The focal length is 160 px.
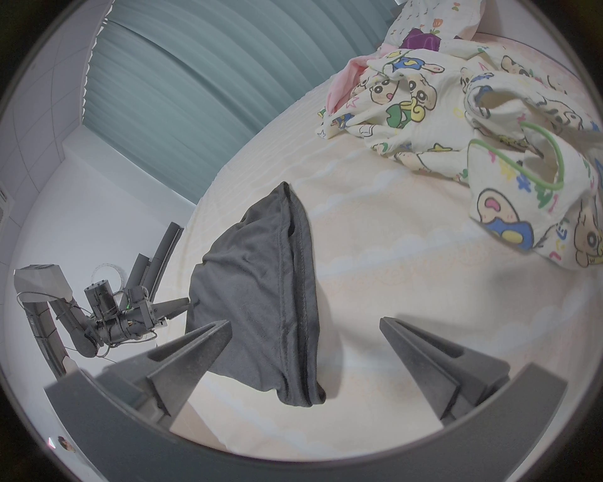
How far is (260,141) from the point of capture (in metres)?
0.778

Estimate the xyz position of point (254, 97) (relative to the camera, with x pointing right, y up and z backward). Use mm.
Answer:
(-399, 1240, -1084)

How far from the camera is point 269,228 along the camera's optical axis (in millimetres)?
220

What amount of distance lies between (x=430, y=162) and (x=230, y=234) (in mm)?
302

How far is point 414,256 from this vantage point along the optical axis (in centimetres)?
10.5

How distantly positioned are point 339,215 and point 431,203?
0.091 meters

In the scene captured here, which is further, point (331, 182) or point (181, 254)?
point (181, 254)

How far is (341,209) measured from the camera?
17.3cm

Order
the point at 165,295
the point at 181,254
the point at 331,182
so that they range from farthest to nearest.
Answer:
the point at 181,254 > the point at 165,295 > the point at 331,182

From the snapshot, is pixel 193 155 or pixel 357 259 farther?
pixel 193 155

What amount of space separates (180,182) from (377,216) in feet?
8.870

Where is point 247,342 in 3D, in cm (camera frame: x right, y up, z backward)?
(-5.7, -10.8, -15.2)

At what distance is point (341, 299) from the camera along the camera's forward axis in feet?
0.418

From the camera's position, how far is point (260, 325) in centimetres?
15.1

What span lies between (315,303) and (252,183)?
399 mm

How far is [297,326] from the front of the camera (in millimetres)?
126

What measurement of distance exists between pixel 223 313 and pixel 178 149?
224.8cm

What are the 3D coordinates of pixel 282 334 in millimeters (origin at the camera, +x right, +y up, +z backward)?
(-16, -79, -126)

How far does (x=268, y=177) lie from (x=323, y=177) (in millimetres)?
196

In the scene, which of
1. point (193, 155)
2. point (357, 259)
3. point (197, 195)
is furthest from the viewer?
point (197, 195)

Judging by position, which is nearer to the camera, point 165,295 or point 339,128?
point 339,128

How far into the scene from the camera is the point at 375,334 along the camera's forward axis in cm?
9.8

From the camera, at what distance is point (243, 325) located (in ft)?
0.528
